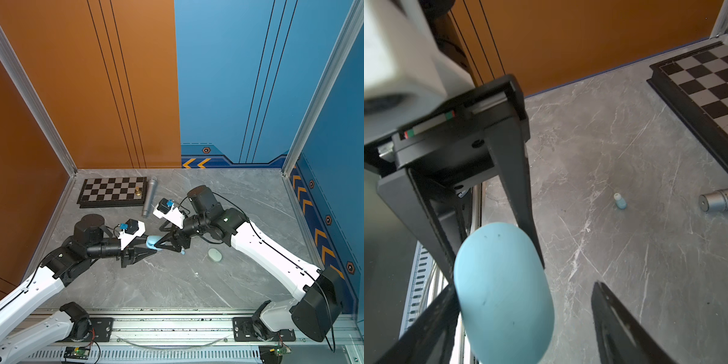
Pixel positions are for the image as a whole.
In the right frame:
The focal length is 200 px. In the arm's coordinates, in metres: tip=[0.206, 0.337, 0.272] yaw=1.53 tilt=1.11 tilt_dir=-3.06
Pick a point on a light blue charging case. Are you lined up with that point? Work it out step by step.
Light blue charging case: at (502, 292)
Spot straight below the gripper: (523, 292)
Offset right in the picture ≈ -0.007 m
Offset up in the picture ≈ -0.001 m
Picture right, in the arm's axes = (cos(yaw), sin(yaw)) = (cos(1.53), sin(1.53)) = (0.041, 0.999)
Picture up, in the arm's axes = (-sin(yaw), cos(yaw)) = (-0.999, 0.041)
Move = offset right × picture right + offset up × picture up = -0.007 × (0.041, 0.999) + (-0.001) × (-0.999, 0.041) = (0.001, -0.007) m
New position = tip + move = (0.206, 0.337) + (0.001, -0.007) = (0.207, 0.330) m
Distance to move = √(0.001² + (-0.007)²) = 0.007 m
Lined up (within 0.02 m)? 0.007 < 0.02, so yes
